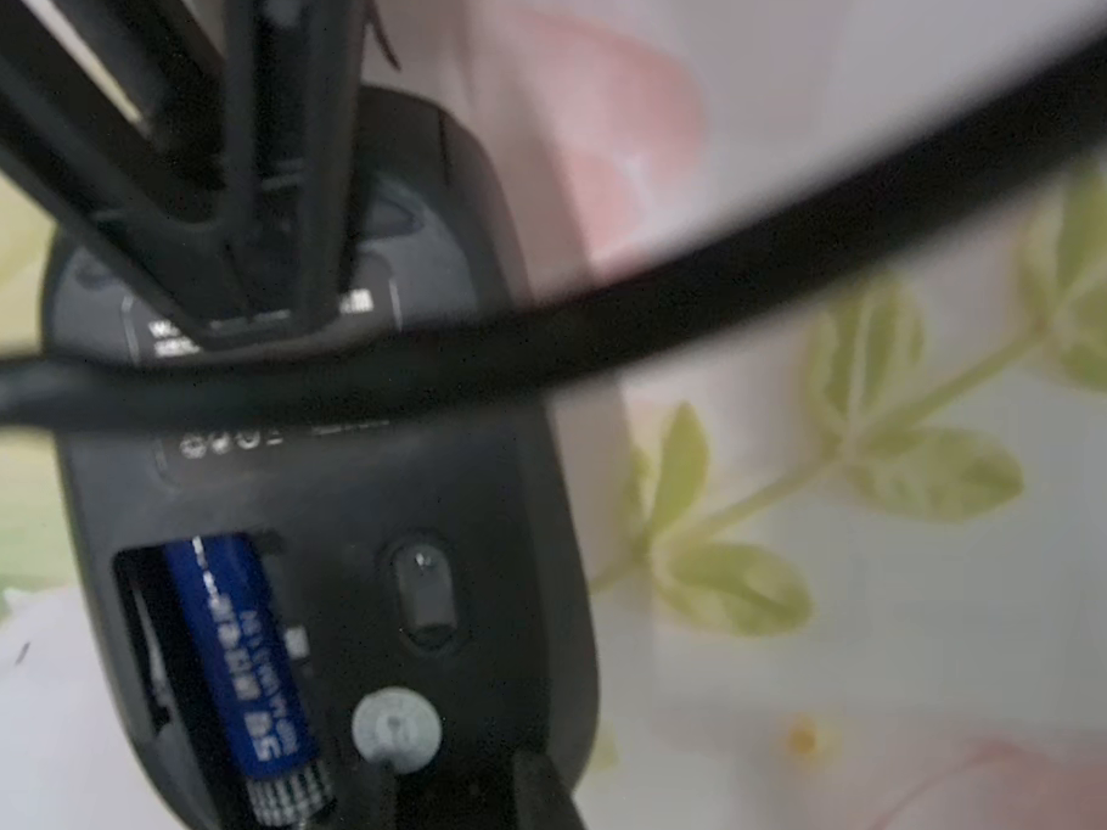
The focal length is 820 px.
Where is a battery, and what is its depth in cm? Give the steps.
Pixel: (218, 566)
Endpoints: (205, 537), (299, 825)
Apparent size = sqrt((299 - 205)^2 + (825 - 537)^2) = 303 px
True size ≈ 3.7 cm
Distance from the camera = focal length * true size / apparent size = 820 * 3.7 / 303 = 10.0 cm
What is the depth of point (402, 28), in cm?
11.0
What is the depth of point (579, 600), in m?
0.10
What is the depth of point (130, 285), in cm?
7.8
